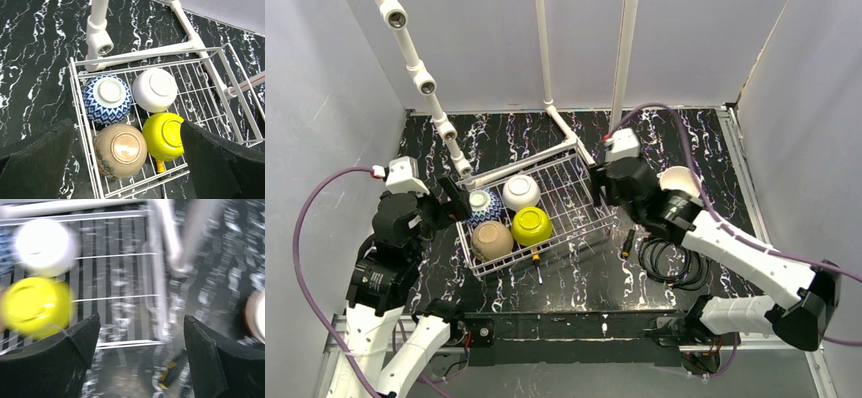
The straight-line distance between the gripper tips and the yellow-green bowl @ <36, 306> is 22.0 cm.
